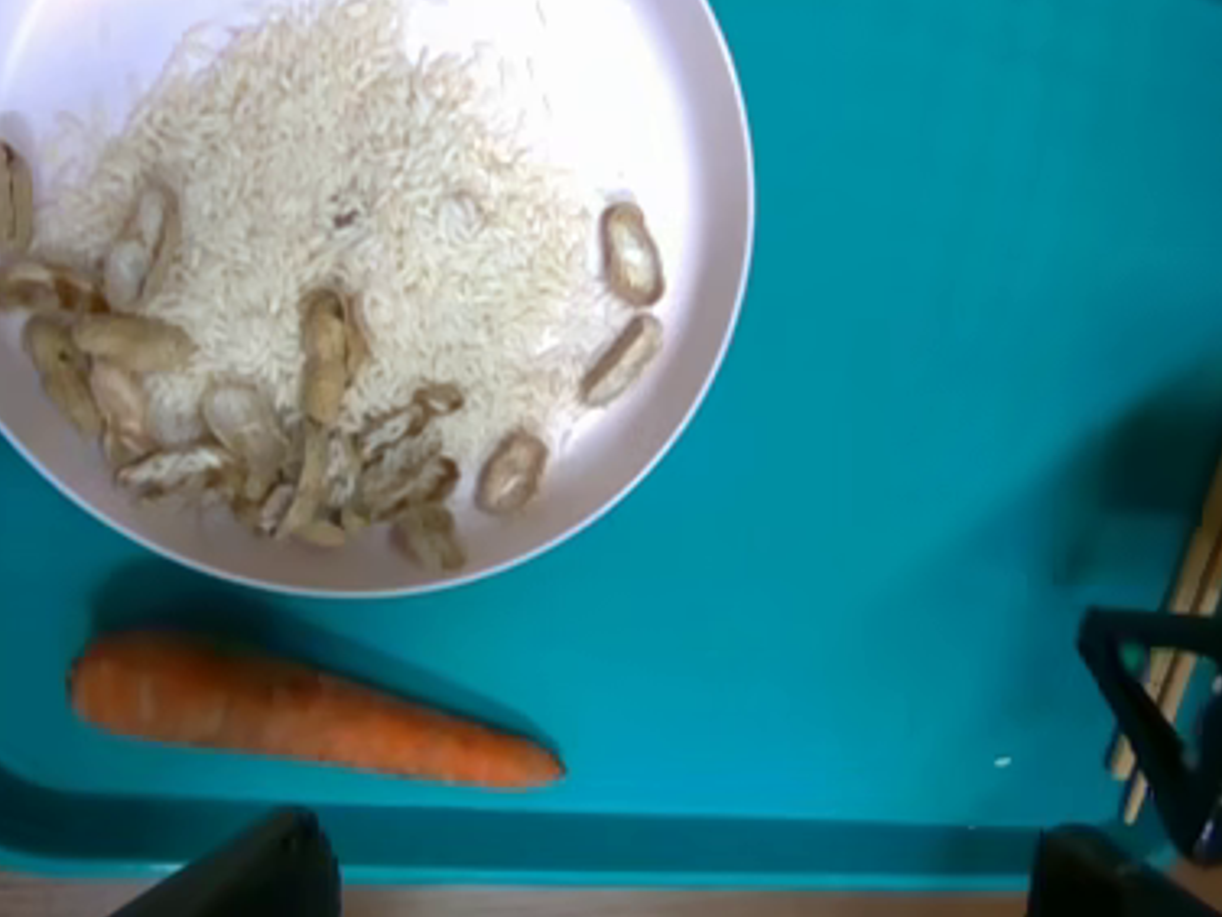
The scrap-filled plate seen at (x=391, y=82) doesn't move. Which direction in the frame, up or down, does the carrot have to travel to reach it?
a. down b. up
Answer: b
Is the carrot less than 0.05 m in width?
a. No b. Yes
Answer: b
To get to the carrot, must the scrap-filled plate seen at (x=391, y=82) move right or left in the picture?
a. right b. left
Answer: b
